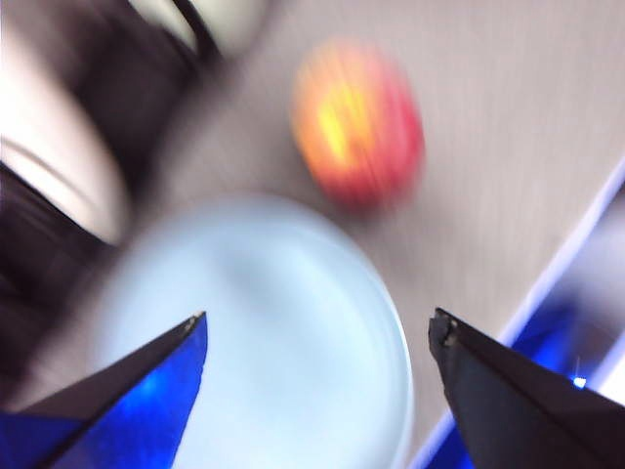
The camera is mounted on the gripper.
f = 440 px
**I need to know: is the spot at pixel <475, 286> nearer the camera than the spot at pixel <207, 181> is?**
yes

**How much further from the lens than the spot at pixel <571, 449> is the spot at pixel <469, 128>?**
0.225 metres

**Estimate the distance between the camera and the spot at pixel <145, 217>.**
0.329 metres

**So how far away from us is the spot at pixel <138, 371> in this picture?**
0.080 metres

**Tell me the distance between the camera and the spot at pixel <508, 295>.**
0.258 metres

